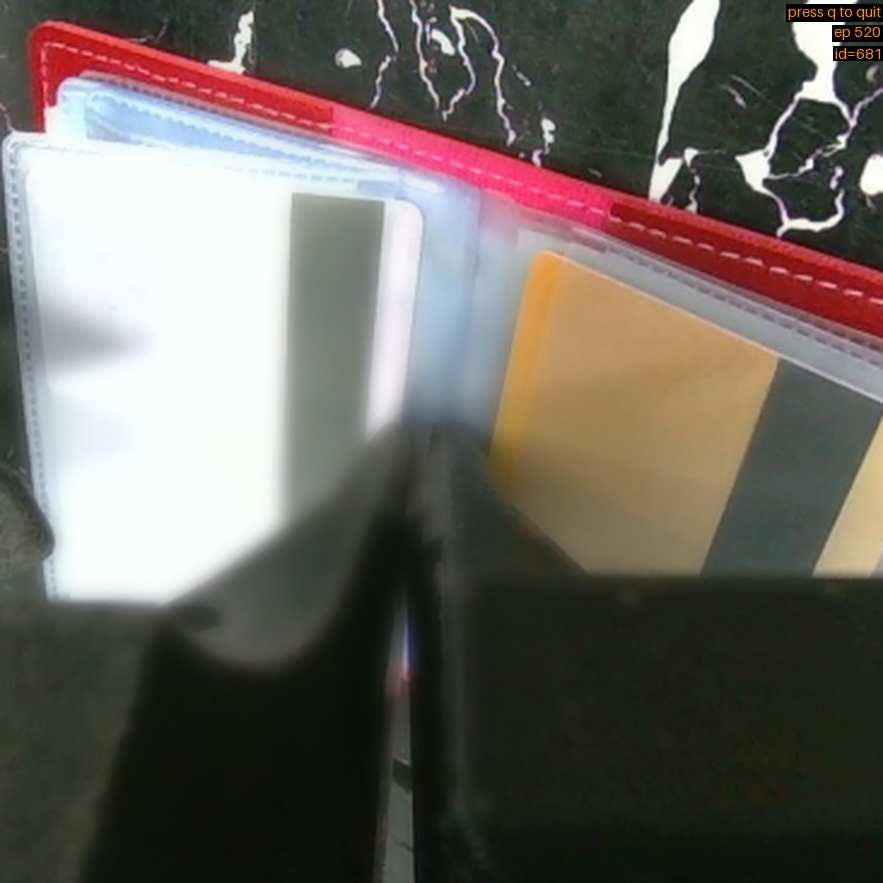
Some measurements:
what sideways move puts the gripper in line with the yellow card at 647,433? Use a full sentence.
The left/right gap between the gripper fingers and the yellow card at 647,433 measures 0.031 metres to the right.
